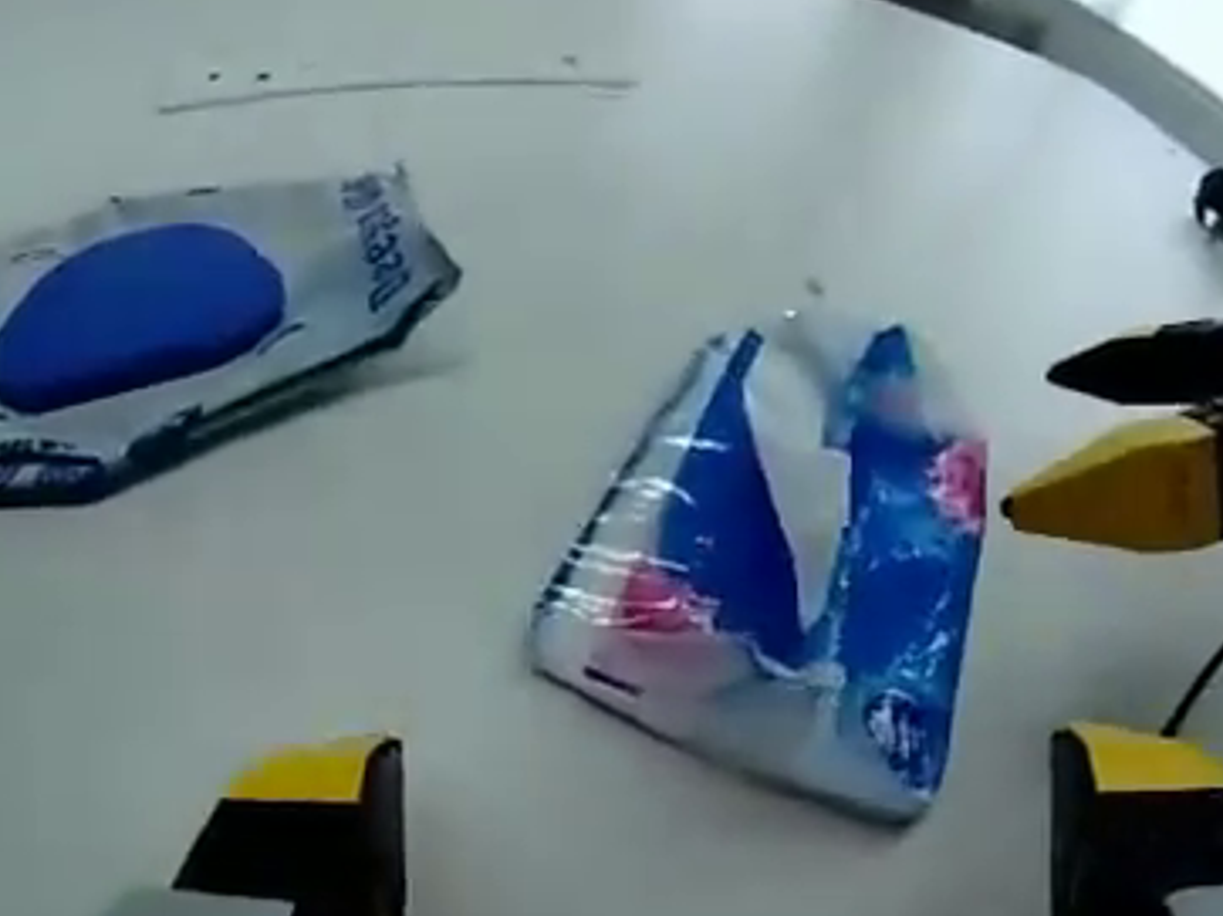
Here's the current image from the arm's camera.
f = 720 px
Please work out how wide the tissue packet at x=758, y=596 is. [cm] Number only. 10.7
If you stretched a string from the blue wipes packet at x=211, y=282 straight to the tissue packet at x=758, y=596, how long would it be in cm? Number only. 19.5
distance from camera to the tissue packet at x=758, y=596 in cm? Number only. 14.7
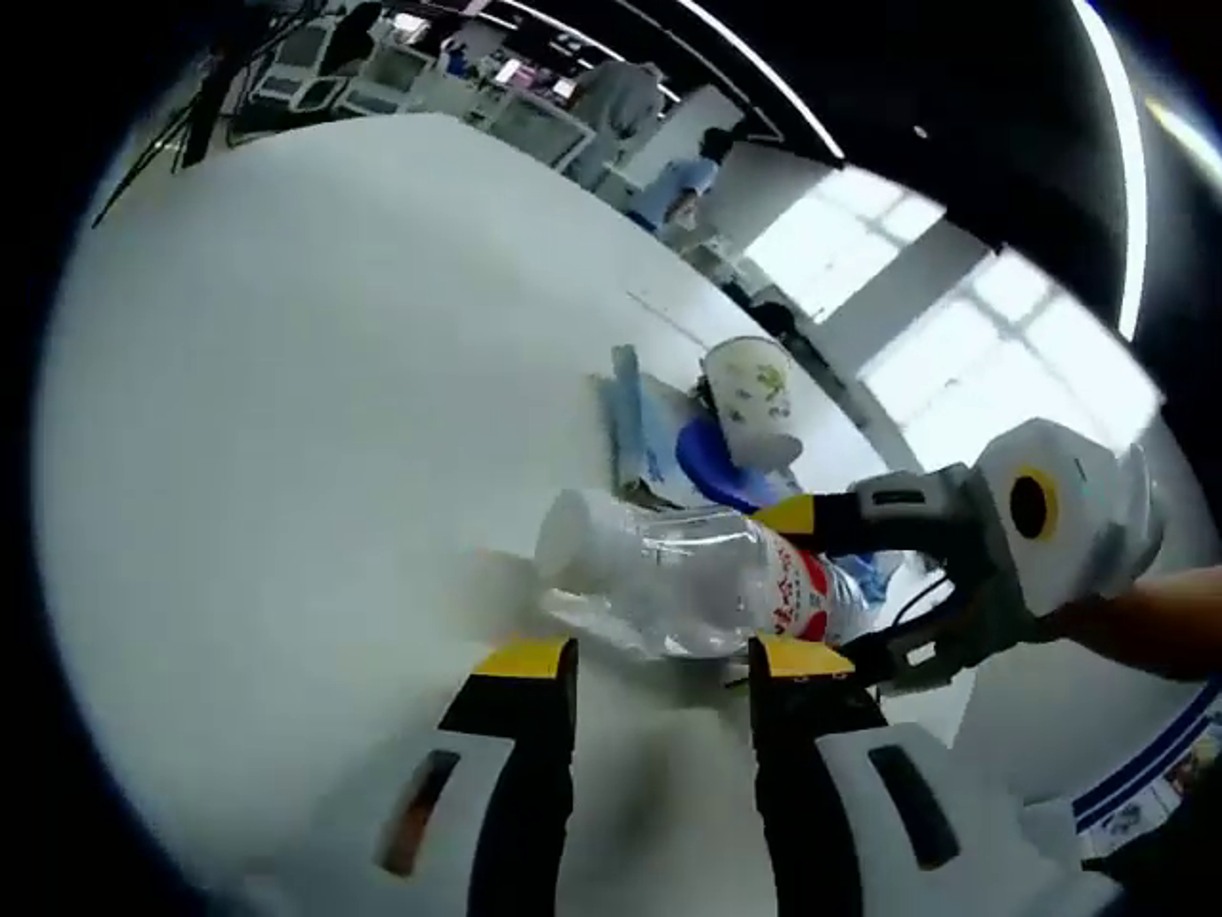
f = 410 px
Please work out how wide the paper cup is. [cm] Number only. 5.3
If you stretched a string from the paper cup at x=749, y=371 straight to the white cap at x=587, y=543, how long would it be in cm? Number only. 20.5
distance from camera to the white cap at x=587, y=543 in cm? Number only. 10.6
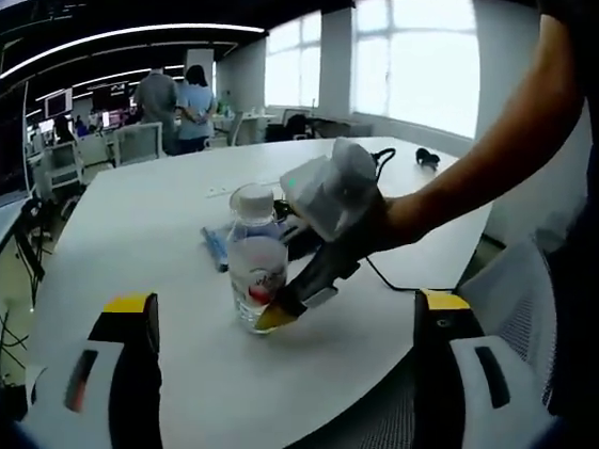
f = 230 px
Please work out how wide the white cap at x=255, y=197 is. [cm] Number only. 2.9
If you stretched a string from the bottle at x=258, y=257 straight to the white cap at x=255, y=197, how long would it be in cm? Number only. 5.4
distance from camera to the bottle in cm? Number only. 19.5
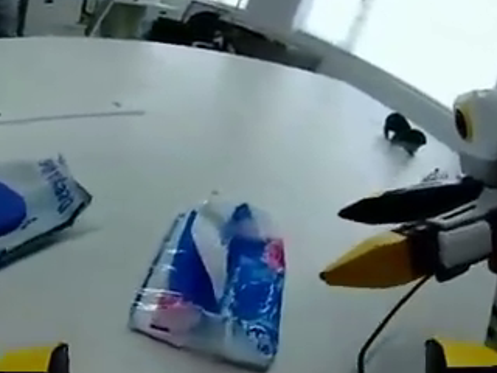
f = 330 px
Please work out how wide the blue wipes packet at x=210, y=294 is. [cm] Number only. 10.7
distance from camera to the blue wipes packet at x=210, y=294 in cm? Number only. 20.6
